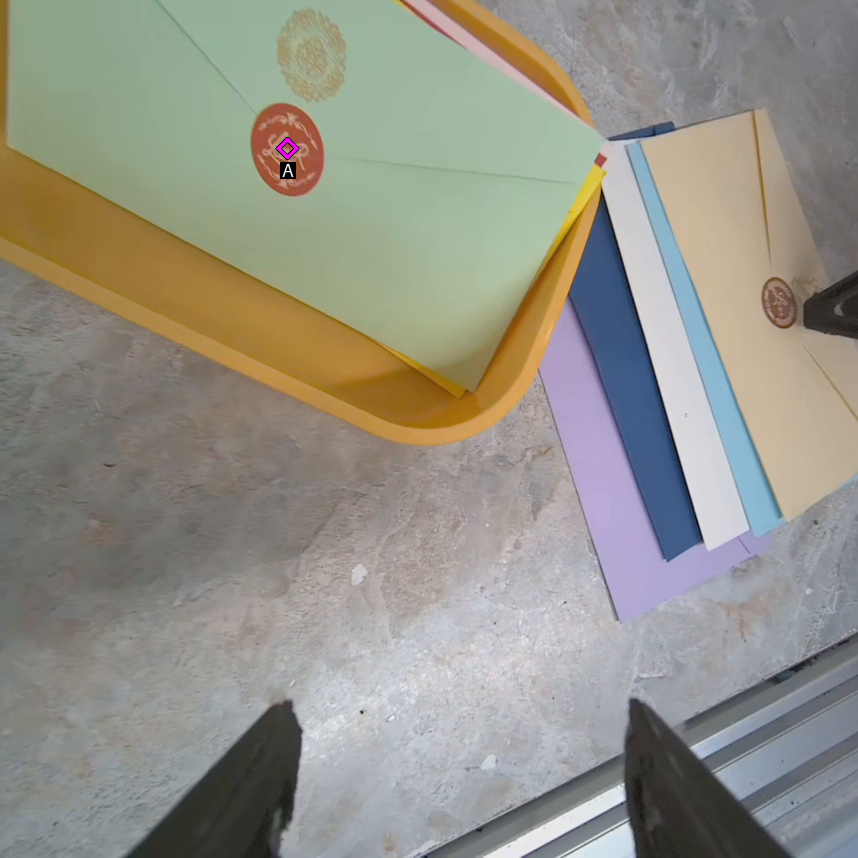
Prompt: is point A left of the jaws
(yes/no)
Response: yes

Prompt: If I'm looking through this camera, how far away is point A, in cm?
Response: 19.2 cm

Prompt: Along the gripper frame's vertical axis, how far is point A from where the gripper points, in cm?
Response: up: 10.1 cm

